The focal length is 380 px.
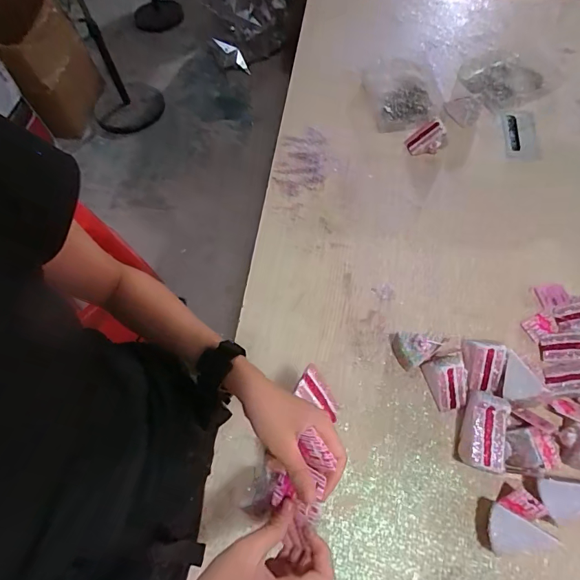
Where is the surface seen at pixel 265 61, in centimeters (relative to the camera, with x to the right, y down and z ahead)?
(-13.8, -127.4, 212.5)

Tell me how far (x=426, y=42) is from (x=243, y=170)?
1010mm

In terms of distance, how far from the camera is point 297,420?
366mm

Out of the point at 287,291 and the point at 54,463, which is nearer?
the point at 54,463

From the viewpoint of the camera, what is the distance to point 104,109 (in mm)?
2079

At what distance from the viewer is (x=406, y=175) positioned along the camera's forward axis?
0.879 m

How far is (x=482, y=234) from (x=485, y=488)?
48.6cm

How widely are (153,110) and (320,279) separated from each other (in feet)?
5.915

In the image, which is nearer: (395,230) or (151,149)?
(395,230)

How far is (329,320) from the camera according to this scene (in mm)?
733

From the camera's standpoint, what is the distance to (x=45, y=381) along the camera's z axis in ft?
1.163

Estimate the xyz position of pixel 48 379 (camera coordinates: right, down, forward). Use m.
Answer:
(-0.224, 0.083, 0.356)

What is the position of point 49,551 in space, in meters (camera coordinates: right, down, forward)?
(-0.184, 0.200, 0.293)

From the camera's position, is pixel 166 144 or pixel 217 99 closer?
pixel 166 144

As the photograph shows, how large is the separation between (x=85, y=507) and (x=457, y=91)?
3.779ft

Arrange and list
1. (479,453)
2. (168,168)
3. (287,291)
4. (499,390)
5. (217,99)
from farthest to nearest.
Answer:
(217,99)
(168,168)
(287,291)
(499,390)
(479,453)

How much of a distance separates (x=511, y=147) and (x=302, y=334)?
683mm

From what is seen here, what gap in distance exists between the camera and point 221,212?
72.97 inches

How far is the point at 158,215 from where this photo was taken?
1789mm

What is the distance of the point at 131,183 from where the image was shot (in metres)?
1.920

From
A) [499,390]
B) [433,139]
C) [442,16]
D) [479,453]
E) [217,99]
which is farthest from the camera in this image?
[217,99]

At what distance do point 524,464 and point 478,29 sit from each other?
123.3cm

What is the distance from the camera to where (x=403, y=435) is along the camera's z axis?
0.639 meters
